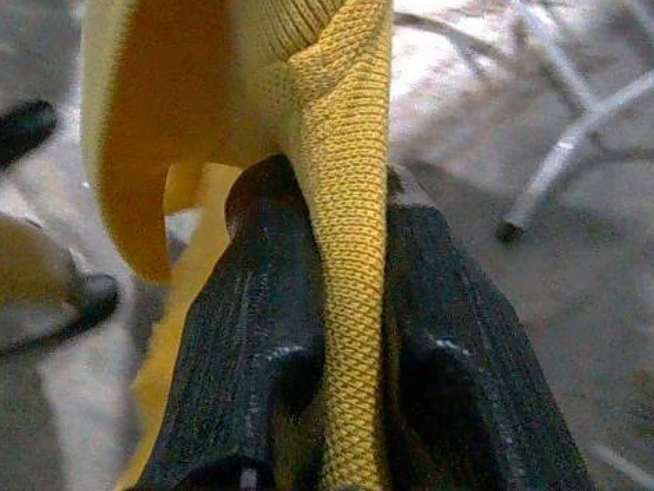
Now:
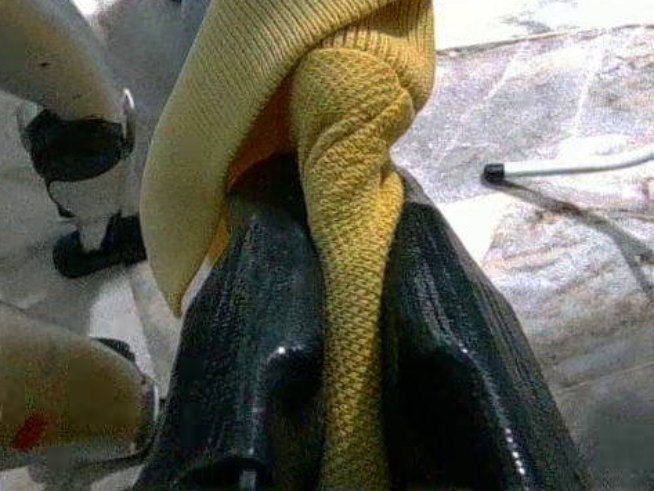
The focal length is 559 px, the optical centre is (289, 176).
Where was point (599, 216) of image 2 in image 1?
[435, 20]
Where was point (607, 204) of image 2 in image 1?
[440, 7]
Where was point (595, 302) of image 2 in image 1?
[442, 95]
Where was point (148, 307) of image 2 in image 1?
[40, 199]
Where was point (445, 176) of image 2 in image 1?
hidden
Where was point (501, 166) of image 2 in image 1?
out of view
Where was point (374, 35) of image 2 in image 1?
moved
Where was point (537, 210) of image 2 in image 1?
hidden
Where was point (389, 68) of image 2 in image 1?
moved
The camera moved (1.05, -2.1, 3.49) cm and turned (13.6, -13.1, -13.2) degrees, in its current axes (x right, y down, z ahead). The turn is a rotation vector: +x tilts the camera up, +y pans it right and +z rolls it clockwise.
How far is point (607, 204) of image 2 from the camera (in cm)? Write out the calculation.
In image 1: (440, 7)
Lens distortion: small
With the camera's turn undone = (440, 7) rotated by (-13.6, 13.1, 13.2) degrees = (602, 190)
Disparity in y = 190 - 204 = -14 px
Pixels from centre = 190 - 176 = 14 px
Depth = (focal length * move down - pixels from centre * move ahead) / disparity = (559 * (-2.1) - 14 * 3.49) / (-14) = (-1173.9 - 48.86) / (-14) = -1222.76 / (-14) = 87.3 cm
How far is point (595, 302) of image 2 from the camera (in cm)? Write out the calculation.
In image 1: (442, 95)
Lens distortion: small
With the camera's turn undone = (442, 95) rotated by (-13.6, 13.1, 13.2) degrees = (592, 283)
Disparity in y = 283 - 302 = -19 px
Pixels from centre = 283 - 176 = 107 px
Depth = (focal length * move down - pixels from centre * move ahead) / disparity = (559 * (-2.1) - 107 * 3.49) / (-19) = (-1173.9 - 373.43) / (-19) = -1547.33 / (-19) = 81.4 cm
